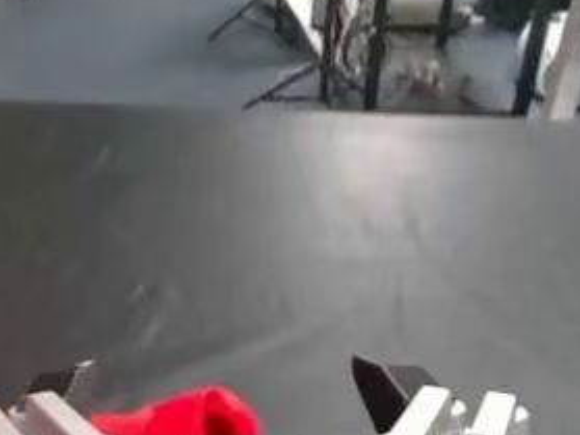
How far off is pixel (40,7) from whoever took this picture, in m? Close to 3.758 meters.
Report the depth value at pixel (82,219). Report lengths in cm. About 41.6 centimeters from the camera.
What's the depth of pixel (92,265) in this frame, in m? Around 0.377 meters.
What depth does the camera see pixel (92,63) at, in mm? Estimated at 3013 millimeters.
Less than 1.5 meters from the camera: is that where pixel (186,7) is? no
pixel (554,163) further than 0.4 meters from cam yes
